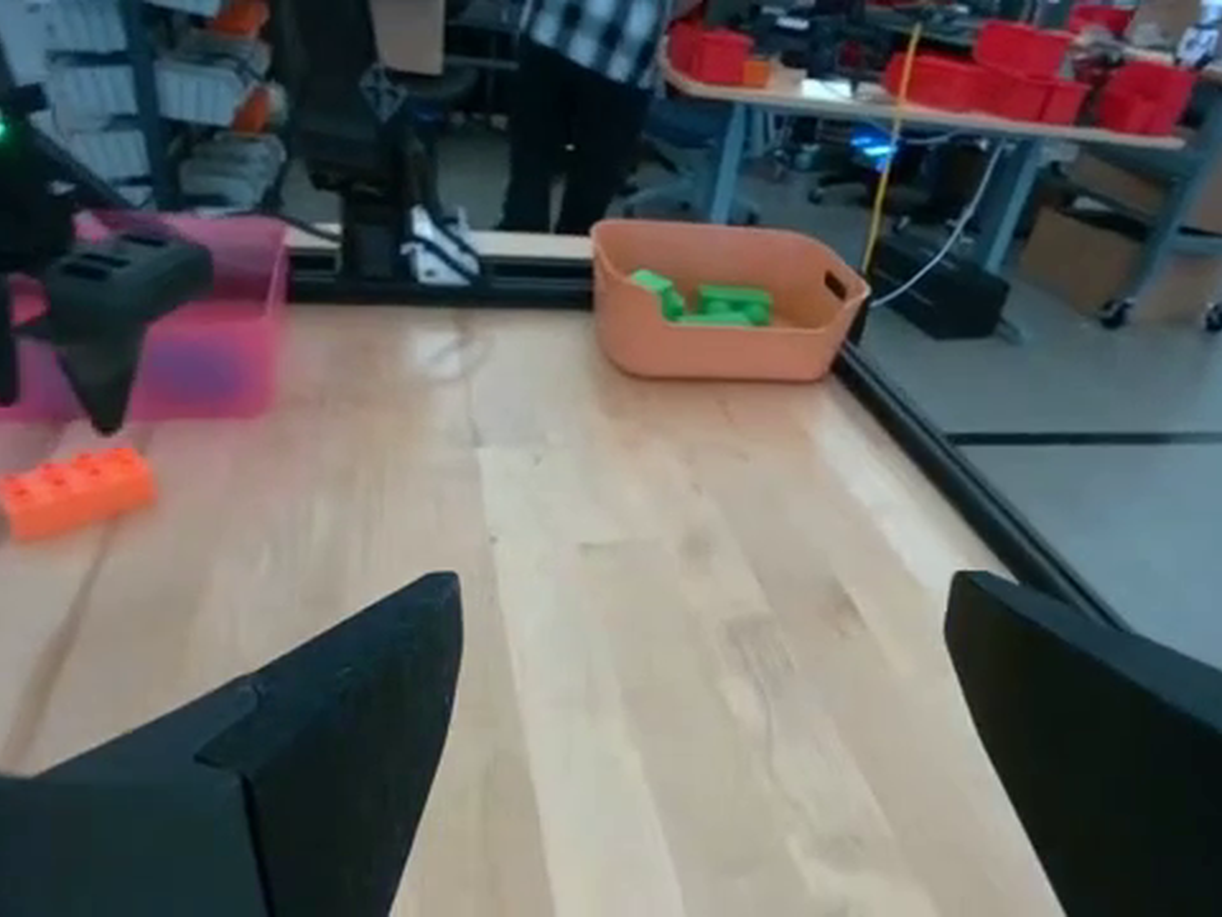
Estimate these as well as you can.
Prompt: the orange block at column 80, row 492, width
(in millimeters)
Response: Roughly 33 millimeters.

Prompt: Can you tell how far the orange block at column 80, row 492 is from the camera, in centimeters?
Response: Roughly 39.9 centimeters.

